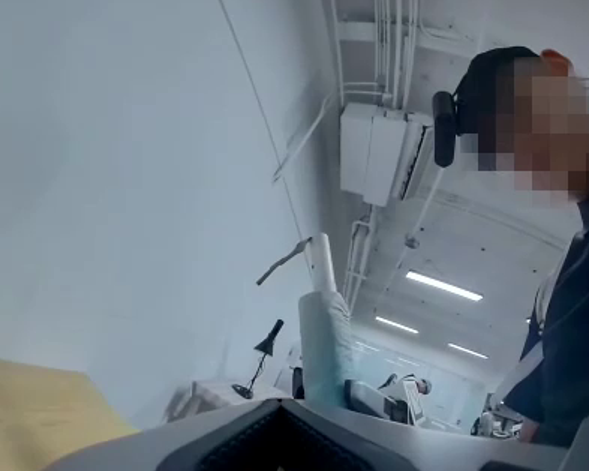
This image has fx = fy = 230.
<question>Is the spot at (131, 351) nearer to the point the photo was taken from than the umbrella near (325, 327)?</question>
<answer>Nope.</answer>
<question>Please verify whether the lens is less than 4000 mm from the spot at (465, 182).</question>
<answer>Yep.</answer>
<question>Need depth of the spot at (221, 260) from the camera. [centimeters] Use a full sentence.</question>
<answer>The distance from the camera to the spot at (221, 260) is 110 cm.</answer>
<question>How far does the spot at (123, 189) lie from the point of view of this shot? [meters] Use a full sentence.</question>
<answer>The distance from the camera to the spot at (123, 189) is 0.59 m.</answer>
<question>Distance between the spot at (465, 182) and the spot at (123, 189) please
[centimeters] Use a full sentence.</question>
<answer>The spot at (465, 182) and the spot at (123, 189) are 290 cm apart.</answer>
